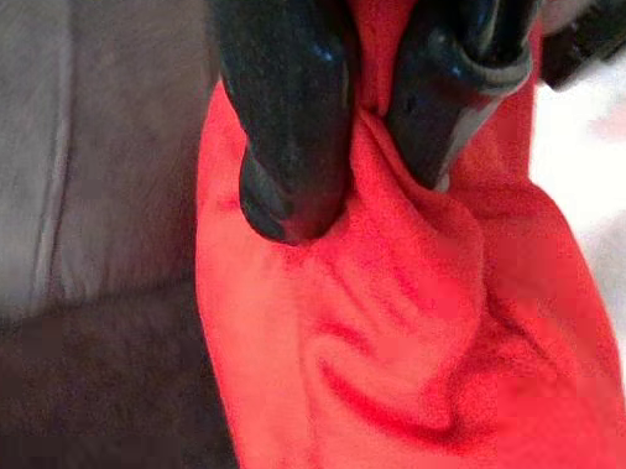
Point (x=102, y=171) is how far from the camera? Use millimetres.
243 millimetres
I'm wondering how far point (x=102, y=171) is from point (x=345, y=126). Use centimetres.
21.1 centimetres
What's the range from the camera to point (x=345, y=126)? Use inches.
2.4 inches
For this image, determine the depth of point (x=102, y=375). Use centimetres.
24.7 centimetres
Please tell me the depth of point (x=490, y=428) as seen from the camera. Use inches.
2.9 inches
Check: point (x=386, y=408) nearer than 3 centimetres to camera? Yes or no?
No
